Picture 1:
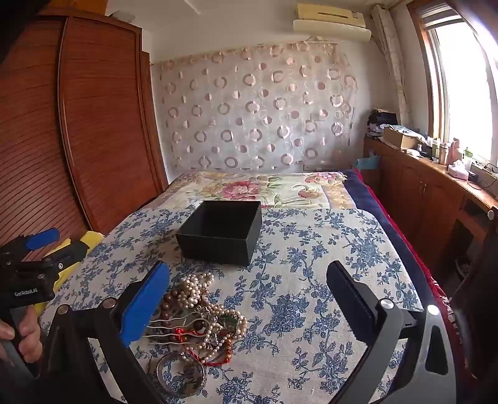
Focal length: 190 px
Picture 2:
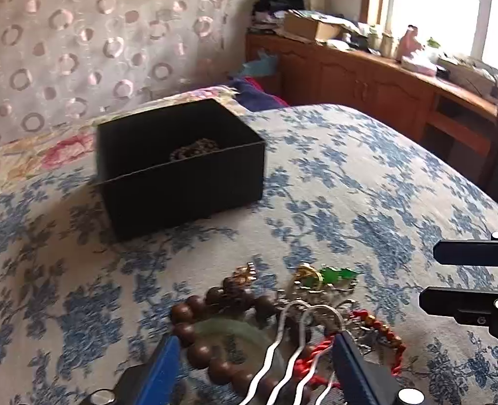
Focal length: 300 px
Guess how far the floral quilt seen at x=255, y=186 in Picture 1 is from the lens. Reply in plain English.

Somewhere near 1.337 m.

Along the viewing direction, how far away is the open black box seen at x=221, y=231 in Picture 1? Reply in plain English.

Somewhere near 0.403 m.

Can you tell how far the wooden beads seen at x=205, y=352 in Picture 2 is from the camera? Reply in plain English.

I'd estimate 0.135 m.

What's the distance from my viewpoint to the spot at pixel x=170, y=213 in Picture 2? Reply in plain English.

I'd estimate 0.227 m.

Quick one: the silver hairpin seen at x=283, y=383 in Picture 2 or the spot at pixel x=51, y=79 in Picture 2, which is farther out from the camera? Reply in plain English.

The farther one is the spot at pixel x=51, y=79 in Picture 2.

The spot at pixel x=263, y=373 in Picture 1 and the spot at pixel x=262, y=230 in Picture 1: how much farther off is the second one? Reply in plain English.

Around 0.244 m, I think.

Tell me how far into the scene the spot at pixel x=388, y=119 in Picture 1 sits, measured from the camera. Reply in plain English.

Roughly 1.462 m.

